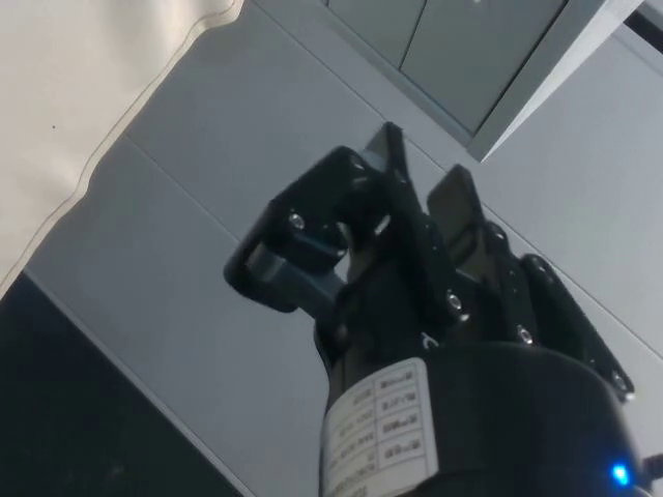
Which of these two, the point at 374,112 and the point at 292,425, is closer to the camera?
the point at 374,112

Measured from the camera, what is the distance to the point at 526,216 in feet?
4.11

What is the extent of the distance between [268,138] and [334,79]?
188 millimetres

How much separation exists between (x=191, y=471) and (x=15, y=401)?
0.39 meters

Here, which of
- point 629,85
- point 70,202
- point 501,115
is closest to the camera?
point 501,115

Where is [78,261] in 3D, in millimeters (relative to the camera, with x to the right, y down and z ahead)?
(-611, 4, 1517)

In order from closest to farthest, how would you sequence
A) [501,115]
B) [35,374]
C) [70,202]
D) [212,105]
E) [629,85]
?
1. [501,115]
2. [70,202]
3. [629,85]
4. [35,374]
5. [212,105]

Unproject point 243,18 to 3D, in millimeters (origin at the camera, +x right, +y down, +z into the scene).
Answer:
(-193, -520, 1364)

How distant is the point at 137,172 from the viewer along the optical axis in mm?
1459

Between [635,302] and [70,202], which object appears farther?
[635,302]

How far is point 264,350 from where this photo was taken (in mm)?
1416

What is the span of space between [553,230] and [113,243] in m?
0.98

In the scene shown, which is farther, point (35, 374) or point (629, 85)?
point (35, 374)

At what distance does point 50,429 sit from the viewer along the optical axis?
3.954ft

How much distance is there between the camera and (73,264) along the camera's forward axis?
1521 millimetres

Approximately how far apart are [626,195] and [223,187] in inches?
32.58

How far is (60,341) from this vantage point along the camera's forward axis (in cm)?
144.0

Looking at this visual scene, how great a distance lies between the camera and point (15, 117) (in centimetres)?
58.7

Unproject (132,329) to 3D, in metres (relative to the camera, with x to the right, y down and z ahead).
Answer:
(-0.477, 0.166, 1.495)

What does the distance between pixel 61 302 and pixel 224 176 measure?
523 millimetres

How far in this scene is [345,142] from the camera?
1.33 m

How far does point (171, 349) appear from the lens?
1474 mm

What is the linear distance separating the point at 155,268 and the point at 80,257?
7.89 inches
